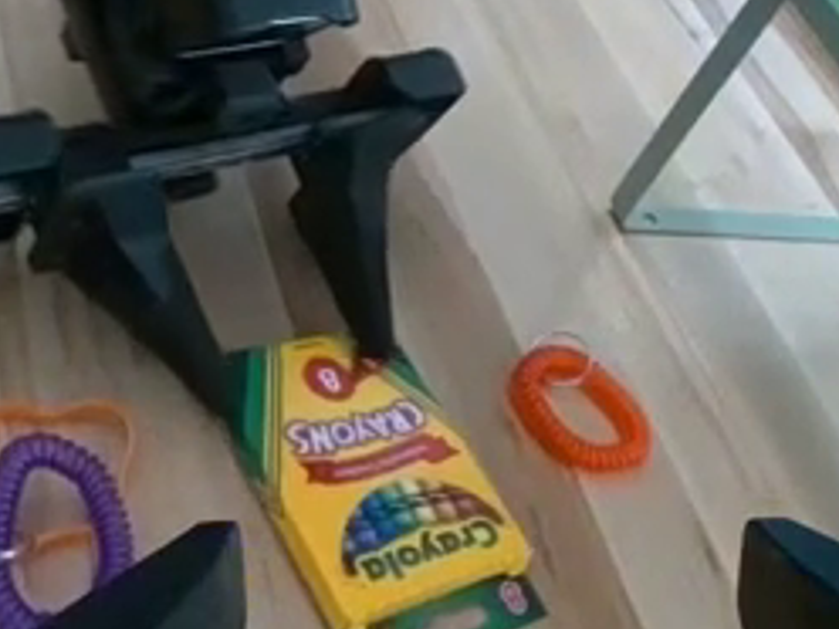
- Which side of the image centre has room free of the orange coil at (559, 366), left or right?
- Left
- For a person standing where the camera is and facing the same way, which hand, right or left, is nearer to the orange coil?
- Right
